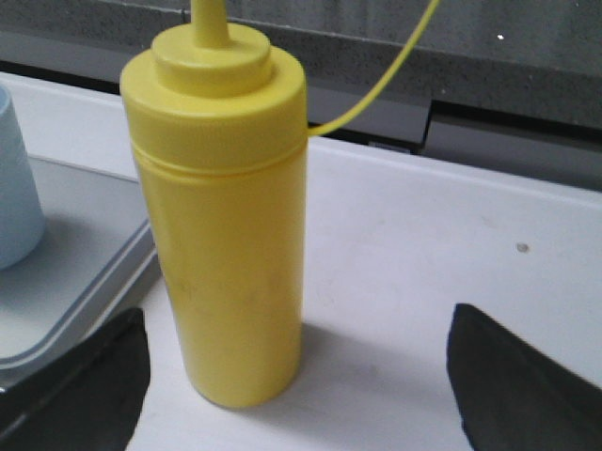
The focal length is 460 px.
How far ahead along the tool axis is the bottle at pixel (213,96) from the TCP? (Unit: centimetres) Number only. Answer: 4.3
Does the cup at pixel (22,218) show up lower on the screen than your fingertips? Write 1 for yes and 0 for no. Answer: 0
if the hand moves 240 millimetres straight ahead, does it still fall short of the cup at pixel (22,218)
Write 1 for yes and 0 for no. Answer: 0
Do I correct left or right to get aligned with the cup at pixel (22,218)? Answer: left
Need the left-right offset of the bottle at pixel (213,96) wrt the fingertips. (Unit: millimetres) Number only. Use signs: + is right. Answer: -28
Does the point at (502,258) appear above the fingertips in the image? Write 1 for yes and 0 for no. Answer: 1
